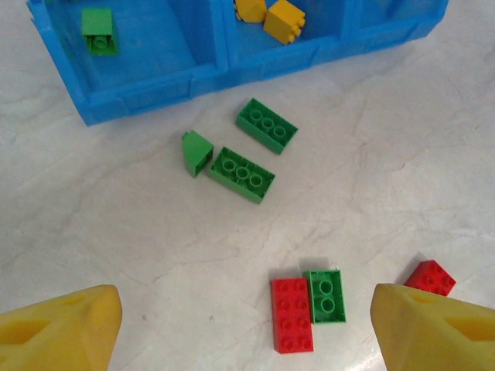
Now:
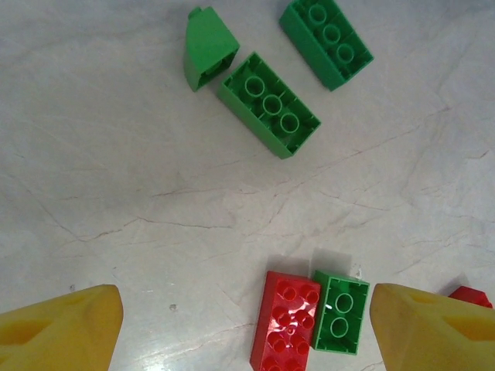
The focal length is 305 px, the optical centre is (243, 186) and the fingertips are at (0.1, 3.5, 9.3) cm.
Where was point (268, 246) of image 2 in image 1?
[266, 263]
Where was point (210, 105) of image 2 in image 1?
[206, 183]
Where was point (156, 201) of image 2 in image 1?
[186, 250]
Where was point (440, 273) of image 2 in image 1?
[400, 256]
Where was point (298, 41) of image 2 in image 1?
[250, 132]
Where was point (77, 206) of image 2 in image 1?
[138, 264]
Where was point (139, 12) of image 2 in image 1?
[153, 143]
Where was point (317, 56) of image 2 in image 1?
[263, 137]
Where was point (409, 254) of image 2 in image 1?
[371, 247]
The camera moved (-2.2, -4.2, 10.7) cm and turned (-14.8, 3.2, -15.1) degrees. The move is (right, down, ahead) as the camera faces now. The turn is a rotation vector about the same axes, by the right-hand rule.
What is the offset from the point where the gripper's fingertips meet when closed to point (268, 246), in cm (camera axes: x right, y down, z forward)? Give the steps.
Same point in image 1: (266, 263)
Lens distortion: small
Without the rotation = (266, 263) rotated by (14.8, -3.2, 15.1) degrees = (239, 184)
Shift in y = 184 - 246 = -62 px
Pixels from centre = 184 - 186 = -2 px
Depth = (focal length × move down - pixels from centre × move ahead) / shift = (305 × (-4.2) - (-2) × 10.7) / (-62) = (-1281 - (-21.4)) / (-62) = -1259.6 / (-62) = 20.3 cm
Right of the camera = (x - centre x) × depth / focal length = (268 - 243) × 20.3 / 305 = 1.7 cm
Down from the camera = (y - centre y) × depth / focal length = (246 - 186) × 20.3 / 305 = 4.0 cm
Offset = (right, down, depth) - fingertips = (1.7, 4.0, 20.3) - (0.1, 3.5, 9.3) = (1.6, 0.5, 11.0) cm
Would the fingertips close on that exact spot? no
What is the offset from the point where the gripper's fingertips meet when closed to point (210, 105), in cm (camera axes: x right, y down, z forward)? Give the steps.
Same point in image 1: (206, 183)
Lens distortion: small, but the shift is too small to rely on once the turn is undone
Estimated depth ≈ 20.4 cm
Right of the camera = (x - centre x) × depth / focal length = (210 - 243) × 20.4 / 305 = -2.2 cm
Down from the camera = (y - centre y) × depth / focal length = (105 - 186) × 20.4 / 305 = -5.4 cm
Offset = (right, down, depth) - fingertips = (-2.2, -5.4, 20.4) - (0.1, 3.5, 9.3) = (-2.3, -8.9, 11.1) cm
Would the fingertips close on that exact spot? no
